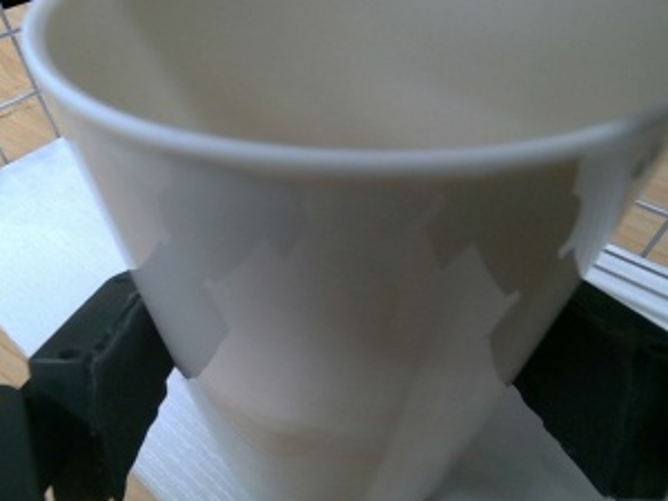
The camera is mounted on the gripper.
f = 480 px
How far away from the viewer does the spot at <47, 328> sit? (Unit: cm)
About 14.2 cm
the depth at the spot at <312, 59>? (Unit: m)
About 0.083 m
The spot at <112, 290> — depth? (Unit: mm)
About 79 mm
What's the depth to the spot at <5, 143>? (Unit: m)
About 0.236 m
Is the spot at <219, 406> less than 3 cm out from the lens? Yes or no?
No
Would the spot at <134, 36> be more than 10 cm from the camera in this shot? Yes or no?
No
